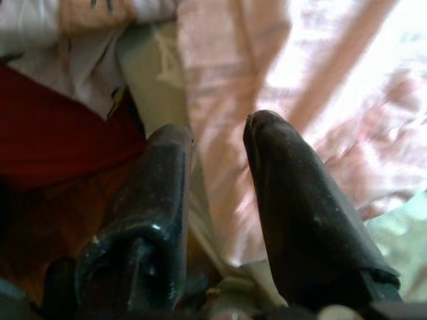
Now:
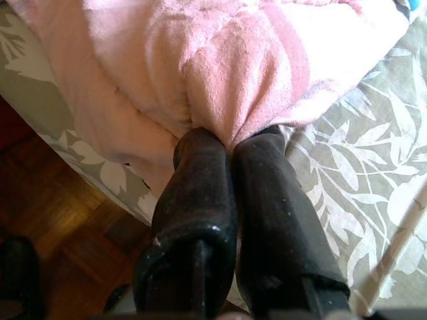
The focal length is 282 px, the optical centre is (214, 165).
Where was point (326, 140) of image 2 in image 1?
out of view
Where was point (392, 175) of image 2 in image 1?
out of view
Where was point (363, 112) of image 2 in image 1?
out of view
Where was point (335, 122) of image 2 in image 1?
out of view
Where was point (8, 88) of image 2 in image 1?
[148, 100]
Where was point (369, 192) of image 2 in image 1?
out of view
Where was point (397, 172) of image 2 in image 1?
out of view
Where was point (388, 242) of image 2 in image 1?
out of view
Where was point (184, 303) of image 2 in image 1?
on the gripper
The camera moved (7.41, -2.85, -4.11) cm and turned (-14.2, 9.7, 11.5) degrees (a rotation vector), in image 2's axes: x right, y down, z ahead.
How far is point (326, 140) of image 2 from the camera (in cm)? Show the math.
Same point in image 1: out of view, so can't triangulate
Depth by eye ≈ 26.0 cm
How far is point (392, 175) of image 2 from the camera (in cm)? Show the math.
Same point in image 1: out of view, so can't triangulate
Depth by eye ≈ 26.6 cm
